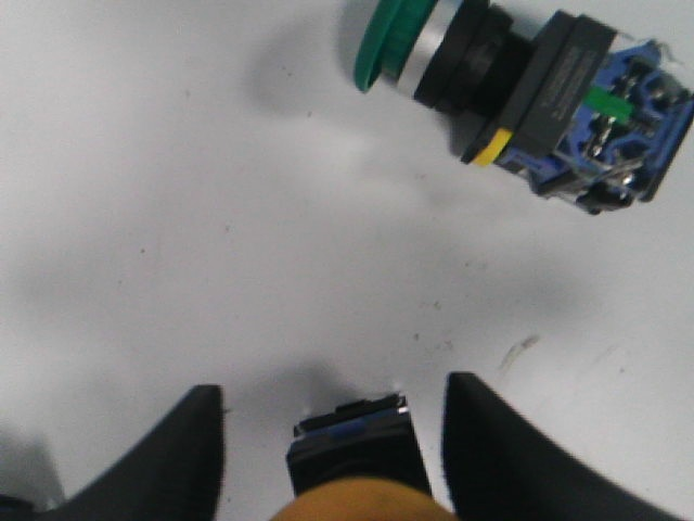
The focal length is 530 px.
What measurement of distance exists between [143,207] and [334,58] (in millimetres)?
71

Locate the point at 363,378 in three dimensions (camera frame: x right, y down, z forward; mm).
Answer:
(5, 40, 150)

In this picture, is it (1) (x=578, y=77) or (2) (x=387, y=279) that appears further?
(2) (x=387, y=279)

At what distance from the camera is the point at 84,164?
0.160 metres

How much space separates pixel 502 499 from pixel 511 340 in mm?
73

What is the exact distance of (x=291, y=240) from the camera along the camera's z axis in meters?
0.154

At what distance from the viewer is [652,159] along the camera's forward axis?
121 millimetres

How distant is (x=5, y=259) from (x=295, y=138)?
9.4 centimetres

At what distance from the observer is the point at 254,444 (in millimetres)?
151

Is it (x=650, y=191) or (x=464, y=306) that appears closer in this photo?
(x=650, y=191)

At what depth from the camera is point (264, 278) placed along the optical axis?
0.154 m

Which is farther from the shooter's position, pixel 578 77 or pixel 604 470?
pixel 604 470

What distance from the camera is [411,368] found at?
0.149m

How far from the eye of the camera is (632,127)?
0.396 ft

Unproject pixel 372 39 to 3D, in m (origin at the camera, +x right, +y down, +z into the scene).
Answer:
(0.006, -0.051, 0.138)

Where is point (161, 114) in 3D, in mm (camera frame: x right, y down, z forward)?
(-56, -36, 159)

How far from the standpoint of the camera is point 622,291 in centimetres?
14.6

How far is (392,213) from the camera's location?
0.498 ft

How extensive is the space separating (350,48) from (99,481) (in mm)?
125

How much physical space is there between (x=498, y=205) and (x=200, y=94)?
93 mm

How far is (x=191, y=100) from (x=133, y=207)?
3.6 cm
